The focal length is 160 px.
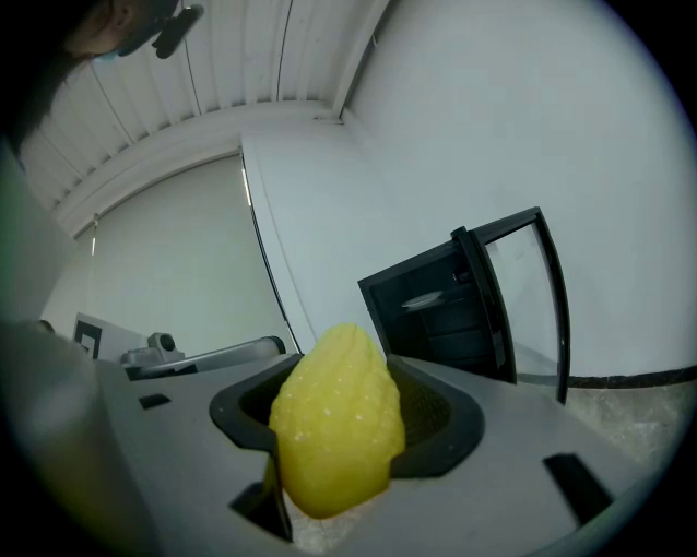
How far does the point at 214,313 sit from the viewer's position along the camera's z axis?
33.57 inches

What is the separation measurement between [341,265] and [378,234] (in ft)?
1.230

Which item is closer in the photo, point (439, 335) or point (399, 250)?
point (439, 335)

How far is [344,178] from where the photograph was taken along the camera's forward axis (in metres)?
1.173

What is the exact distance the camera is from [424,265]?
0.439 m

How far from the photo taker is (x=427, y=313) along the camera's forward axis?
75.6 centimetres

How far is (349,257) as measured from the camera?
41.16 inches

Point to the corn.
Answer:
(337, 434)

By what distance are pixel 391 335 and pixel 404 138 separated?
1291mm

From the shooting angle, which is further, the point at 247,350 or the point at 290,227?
the point at 290,227

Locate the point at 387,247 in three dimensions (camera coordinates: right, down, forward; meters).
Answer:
(0.276, -0.222, 1.147)

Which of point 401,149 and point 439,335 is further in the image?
point 401,149

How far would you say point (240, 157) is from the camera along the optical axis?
1.114 m

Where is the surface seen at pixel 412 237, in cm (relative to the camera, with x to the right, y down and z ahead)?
(48.2, -30.9, 117.9)

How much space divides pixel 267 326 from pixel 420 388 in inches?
41.34

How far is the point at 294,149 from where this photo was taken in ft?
3.642

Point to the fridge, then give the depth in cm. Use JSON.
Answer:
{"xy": [446, 316], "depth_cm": 69.4}

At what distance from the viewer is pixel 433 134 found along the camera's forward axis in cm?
76.8

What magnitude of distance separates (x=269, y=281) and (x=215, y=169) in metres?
1.137
